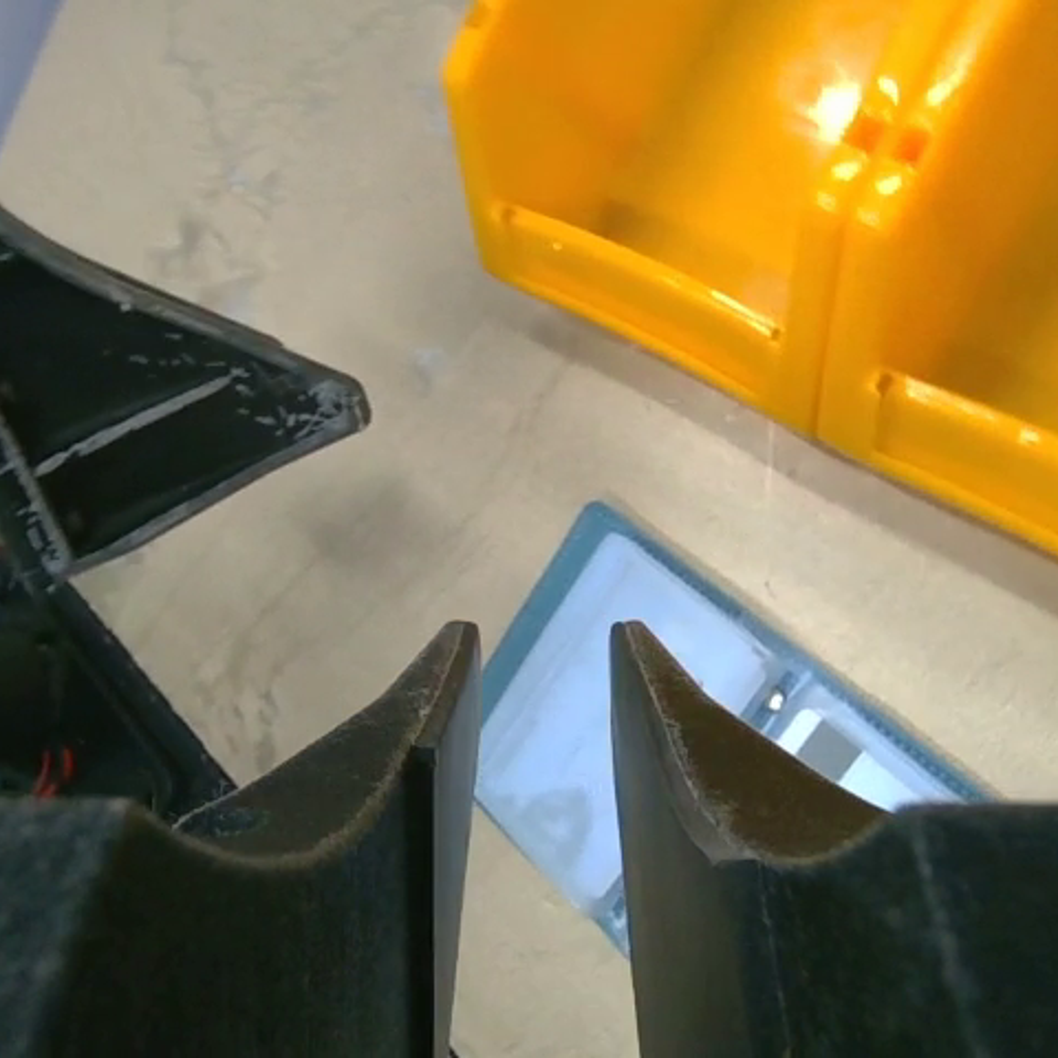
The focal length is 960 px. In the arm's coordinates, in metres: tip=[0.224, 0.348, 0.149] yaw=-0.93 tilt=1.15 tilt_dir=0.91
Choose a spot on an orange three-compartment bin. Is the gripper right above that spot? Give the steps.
Orange three-compartment bin: pixel (1045, 236)
Going straight down, the gripper lands at: (794, 670)
Gap right in the picture ≈ 0.070 m
Gap up in the picture ≈ 0.105 m
Picture right, in the arm's axes = (cos(yaw), sin(yaw)) = (cos(-0.93), sin(-0.93)) = (0.598, -0.802)
Picture up, in the arm's axes = (-sin(yaw), cos(yaw)) = (0.802, 0.598)
Move = gap right * picture right + gap up * picture up = 0.070 * (0.598, -0.802) + 0.105 * (0.802, 0.598) = (0.126, 0.007) m
Goal = tip + move = (0.224, 0.348) + (0.126, 0.007) = (0.350, 0.355) m
Distance to move = sqrt(0.126^2 + 0.007^2) = 0.126 m
Lined up (within 0.02 m)? 0.126 >= 0.02, so no
